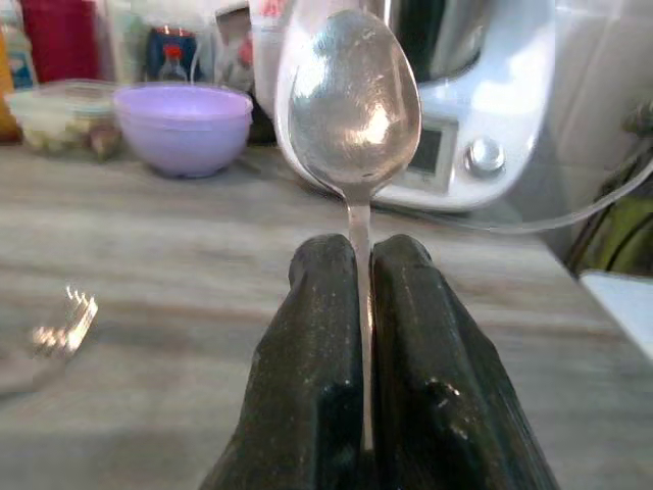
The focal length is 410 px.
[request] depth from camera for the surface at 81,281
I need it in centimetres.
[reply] 25.6 cm
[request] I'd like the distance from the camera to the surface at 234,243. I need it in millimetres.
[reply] 324 mm
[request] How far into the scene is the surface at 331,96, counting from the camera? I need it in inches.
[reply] 4.9 in
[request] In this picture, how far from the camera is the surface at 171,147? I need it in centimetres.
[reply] 40.0 cm
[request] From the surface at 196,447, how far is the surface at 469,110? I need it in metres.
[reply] 0.384 m
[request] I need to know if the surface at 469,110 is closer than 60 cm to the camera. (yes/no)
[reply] Yes
